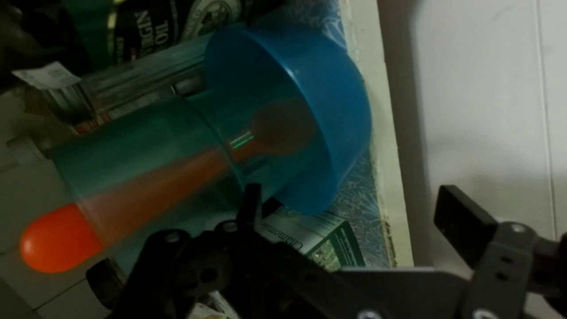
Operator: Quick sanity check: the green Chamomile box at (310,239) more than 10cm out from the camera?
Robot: Yep
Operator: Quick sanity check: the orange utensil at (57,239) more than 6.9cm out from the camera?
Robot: Yep
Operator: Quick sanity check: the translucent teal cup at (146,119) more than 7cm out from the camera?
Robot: Yep
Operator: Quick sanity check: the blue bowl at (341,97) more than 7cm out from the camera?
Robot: Yep
